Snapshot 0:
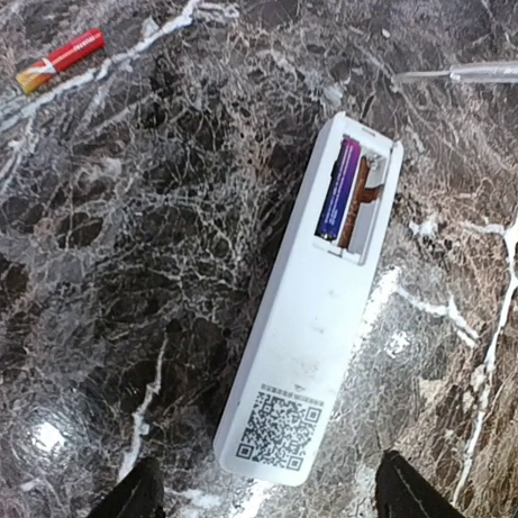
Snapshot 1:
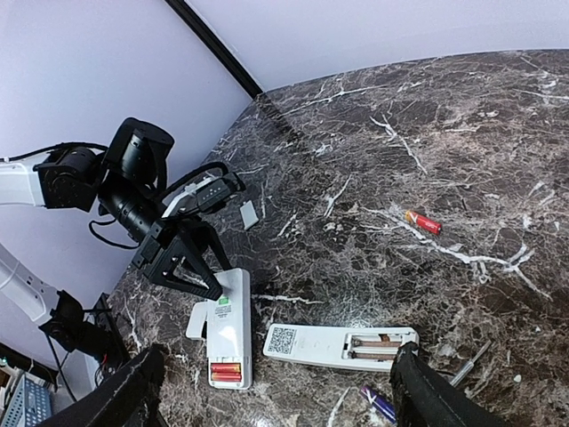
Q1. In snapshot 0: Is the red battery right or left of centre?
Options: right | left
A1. left

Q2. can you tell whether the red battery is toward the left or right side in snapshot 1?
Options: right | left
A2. right

